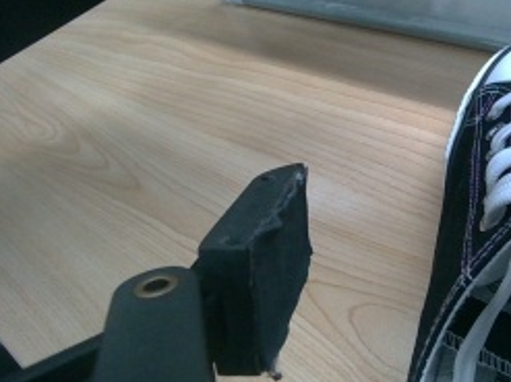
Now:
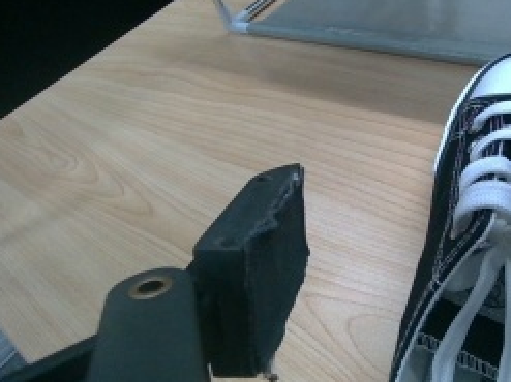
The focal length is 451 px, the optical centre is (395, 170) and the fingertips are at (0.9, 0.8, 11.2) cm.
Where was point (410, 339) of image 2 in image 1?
[437, 337]
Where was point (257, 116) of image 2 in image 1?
[252, 91]
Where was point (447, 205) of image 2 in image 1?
[468, 195]
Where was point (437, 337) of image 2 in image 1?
[460, 335]
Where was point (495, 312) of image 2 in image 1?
out of view
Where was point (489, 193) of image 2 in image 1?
out of view
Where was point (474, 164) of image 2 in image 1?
[503, 152]
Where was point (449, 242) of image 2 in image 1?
[479, 234]
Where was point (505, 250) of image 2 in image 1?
out of view
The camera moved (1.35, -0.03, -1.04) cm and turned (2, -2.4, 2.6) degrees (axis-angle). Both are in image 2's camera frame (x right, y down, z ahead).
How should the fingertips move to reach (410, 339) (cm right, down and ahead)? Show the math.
Same point in image 1: (437, 337)
Lens distortion: small
With the camera's turn undone = (437, 337) rotated by (-2, 2.4, -2.6) degrees = (465, 354)
Shift in x = 465 - 410 = 55 px
Pixels from centre = 465 - 395 = 70 px
Depth = (focal length · move right - pixels from centre · move ahead) / shift = (451 · 1.35 - 70 · (-1.04)) / 55 = (608.85 - (-72.8)) / 55 = 681.65 / 55 = 12.4 cm
Right of the camera = (x - centre x) · depth / focal length = (410 - 395) · 12.4 / 451 = 0.4 cm
Down from the camera = (y - centre y) · depth / focal length = (339 - 170) · 12.4 / 451 = 4.6 cm
From the fingertips = (right, down, depth) - fingertips = (0.4, 4.6, 12.4) - (0.9, 0.8, 11.2) = (-0.5, 3.8, 1.2) cm
Would the fingertips close on that exact spot? no
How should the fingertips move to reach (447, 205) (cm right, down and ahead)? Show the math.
Same point in image 1: (468, 195)
Lens distortion: small
With the camera's turn undone = (468, 195) rotated by (-2, 2.4, -2.6) degrees = (489, 207)
Shift in x = 489 - 447 = 42 px
Pixels from centre = 489 - 395 = 94 px
Depth = (focal length · move right - pixels from centre · move ahead) / shift = (451 · 1.35 - 94 · (-1.04)) / 42 = (608.85 - (-97.76)) / 42 = 706.61 / 42 = 16.8 cm
Right of the camera = (x - centre x) · depth / focal length = (447 - 395) · 16.8 / 451 = 1.9 cm
Down from the camera = (y - centre y) · depth / focal length = (205 - 170) · 16.8 / 451 = 1.3 cm
From the fingertips = (right, down, depth) - fingertips = (1.9, 1.3, 16.8) - (0.9, 0.8, 11.2) = (1.0, 0.5, 5.6) cm
Would the fingertips close on that exact spot? no
